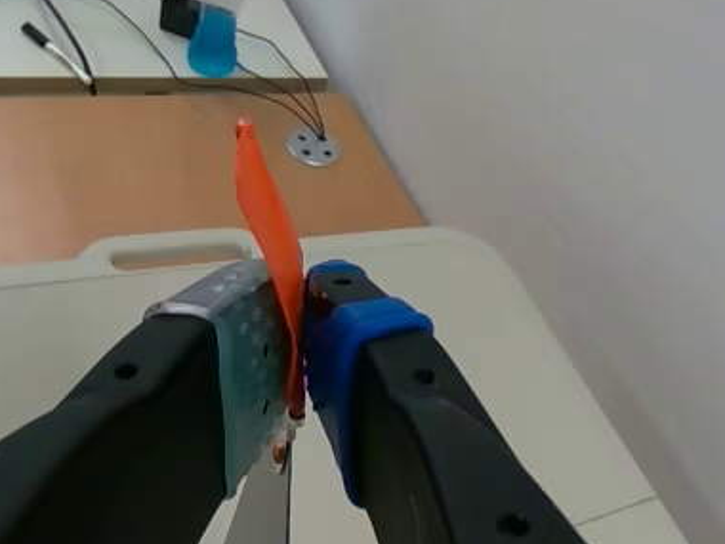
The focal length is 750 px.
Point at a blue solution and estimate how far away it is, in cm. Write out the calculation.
Pixel: (212, 48)
Edges: (206, 76), (227, 11)
Span in the image = √((227 - 206)² + (76 - 11)²) = 68 px
Real span ≈ 9.3 cm
Depth = focal length × real span / span in the image = 750 × 9.3 / 68 = 102.6 cm
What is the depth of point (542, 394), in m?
0.553
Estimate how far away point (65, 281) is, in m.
0.493
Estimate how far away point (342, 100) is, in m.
1.100
